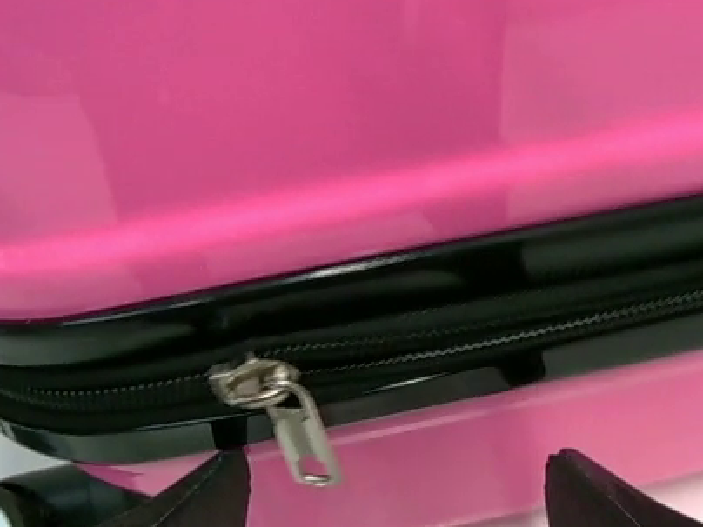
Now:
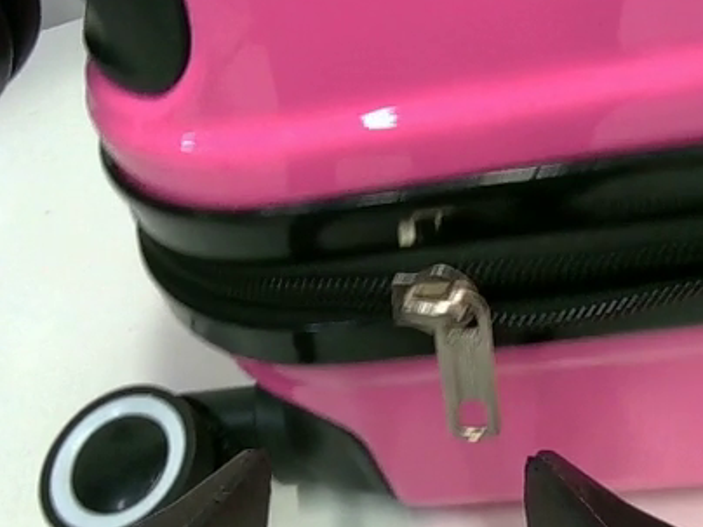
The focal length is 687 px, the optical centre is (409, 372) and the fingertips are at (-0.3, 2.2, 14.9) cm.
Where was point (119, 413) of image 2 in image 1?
out of view
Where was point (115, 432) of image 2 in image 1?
out of view
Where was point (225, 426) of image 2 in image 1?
[56, 509]
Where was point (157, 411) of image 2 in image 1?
out of view
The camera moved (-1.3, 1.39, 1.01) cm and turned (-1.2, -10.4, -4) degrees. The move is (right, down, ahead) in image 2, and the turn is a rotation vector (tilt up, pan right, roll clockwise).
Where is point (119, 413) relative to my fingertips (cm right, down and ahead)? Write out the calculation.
Match in image 1: out of view, so can't triangulate
Estimated depth ≈ 21.6 cm
Right of the camera = (x - centre x) · depth / focal length = (119 - 409) · 21.6 / 687 = -9.1 cm
Down from the camera = (y - centre y) · depth / focal length = (413 - 372) · 21.6 / 687 = 1.3 cm
Offset = (right, down, depth) - fingertips = (-9.1, 1.3, 21.6) - (-0.3, 2.2, 14.9) = (-8.8, -0.9, 6.7) cm
Between the fingers? no
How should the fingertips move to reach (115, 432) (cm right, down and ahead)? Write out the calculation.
Match in image 1: out of view, so can't triangulate
Estimated depth ≈ 21.5 cm
Right of the camera = (x - centre x) · depth / focal length = (115 - 409) · 21.5 / 687 = -9.2 cm
Down from the camera = (y - centre y) · depth / focal length = (432 - 372) · 21.5 / 687 = 1.9 cm
Offset = (right, down, depth) - fingertips = (-9.2, 1.9, 21.5) - (-0.3, 2.2, 14.9) = (-8.9, -0.3, 6.6) cm
Between the fingers? no
